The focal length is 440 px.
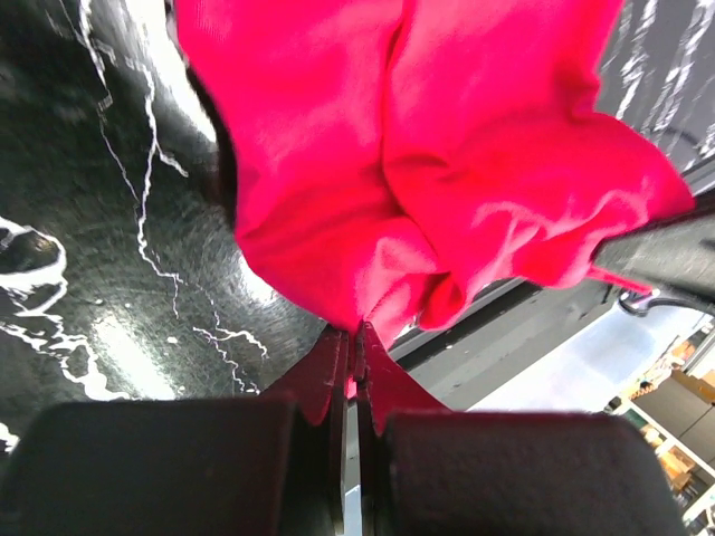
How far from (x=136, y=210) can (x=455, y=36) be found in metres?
0.12

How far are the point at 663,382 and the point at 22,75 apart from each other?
518.0cm

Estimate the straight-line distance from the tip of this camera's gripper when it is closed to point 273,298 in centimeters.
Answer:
5.1

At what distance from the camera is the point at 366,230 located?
0.14 meters

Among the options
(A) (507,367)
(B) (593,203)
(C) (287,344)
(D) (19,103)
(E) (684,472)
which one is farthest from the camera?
(E) (684,472)

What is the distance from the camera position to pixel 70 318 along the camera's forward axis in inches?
5.52

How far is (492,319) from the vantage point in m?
0.32

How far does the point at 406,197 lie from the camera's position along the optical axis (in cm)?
15.4

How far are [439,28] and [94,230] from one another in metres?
0.13

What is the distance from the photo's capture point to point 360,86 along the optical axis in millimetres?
141

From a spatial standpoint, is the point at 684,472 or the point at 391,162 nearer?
the point at 391,162

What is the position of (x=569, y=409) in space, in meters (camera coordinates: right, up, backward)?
(0.325, -0.212, -0.669)

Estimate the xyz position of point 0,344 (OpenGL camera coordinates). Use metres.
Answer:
(-0.110, -0.022, -0.132)

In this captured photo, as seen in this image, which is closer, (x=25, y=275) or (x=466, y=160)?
(x=25, y=275)

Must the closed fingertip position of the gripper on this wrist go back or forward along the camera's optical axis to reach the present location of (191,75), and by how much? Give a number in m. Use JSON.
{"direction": "back", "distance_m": 0.031}

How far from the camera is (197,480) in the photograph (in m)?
0.03

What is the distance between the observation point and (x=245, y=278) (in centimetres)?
17.1

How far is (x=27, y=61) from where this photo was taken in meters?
0.10

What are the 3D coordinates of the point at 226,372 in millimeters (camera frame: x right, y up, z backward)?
(-60, -45, -196)

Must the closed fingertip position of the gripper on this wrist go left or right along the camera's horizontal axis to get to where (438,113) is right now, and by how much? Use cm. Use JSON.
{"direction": "right", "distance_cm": 3.1}

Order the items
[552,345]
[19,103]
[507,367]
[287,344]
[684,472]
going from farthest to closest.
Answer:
[684,472], [552,345], [507,367], [287,344], [19,103]

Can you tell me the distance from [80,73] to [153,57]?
0.02 metres

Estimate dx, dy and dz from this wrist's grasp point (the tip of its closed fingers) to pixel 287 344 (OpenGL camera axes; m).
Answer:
(-0.032, -0.015, -0.059)

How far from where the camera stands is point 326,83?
133 millimetres

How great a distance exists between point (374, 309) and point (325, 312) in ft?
0.07

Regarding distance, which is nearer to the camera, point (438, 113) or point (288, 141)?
point (288, 141)
